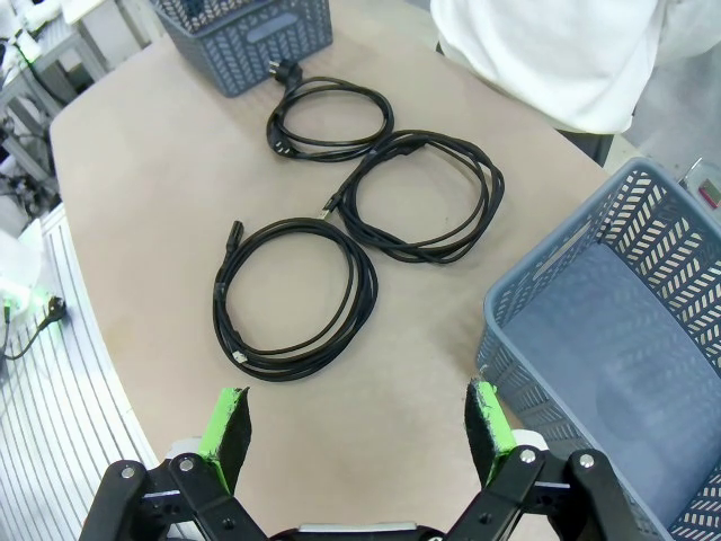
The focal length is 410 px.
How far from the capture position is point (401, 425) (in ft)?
1.125

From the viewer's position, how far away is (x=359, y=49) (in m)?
0.569

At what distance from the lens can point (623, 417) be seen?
31.1 centimetres

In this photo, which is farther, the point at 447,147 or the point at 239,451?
the point at 447,147

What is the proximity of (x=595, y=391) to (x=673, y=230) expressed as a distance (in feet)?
0.546

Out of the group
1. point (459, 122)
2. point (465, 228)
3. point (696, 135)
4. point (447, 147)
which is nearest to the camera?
point (465, 228)

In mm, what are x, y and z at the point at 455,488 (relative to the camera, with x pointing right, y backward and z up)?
(82, -314, -180)

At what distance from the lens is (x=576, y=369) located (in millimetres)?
338

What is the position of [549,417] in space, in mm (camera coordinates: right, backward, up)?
(131, -252, -96)

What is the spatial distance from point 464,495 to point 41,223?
94.8cm

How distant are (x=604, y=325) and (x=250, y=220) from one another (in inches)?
15.61

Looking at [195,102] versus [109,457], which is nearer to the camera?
[109,457]

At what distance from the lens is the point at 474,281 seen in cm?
39.1

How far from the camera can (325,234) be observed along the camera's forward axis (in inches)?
16.76

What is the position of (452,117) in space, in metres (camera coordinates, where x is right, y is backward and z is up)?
(0.118, -0.485, 0.207)

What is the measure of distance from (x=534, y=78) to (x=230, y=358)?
1.594ft

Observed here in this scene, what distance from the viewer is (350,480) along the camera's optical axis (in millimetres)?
327

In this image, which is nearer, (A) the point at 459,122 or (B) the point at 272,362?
(B) the point at 272,362

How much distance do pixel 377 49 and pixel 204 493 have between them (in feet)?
2.086

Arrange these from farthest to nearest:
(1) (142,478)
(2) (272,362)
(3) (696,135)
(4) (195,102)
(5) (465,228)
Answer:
1. (3) (696,135)
2. (4) (195,102)
3. (5) (465,228)
4. (2) (272,362)
5. (1) (142,478)

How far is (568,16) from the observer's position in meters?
0.342

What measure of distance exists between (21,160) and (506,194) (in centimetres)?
241.6

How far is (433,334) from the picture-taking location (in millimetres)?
374
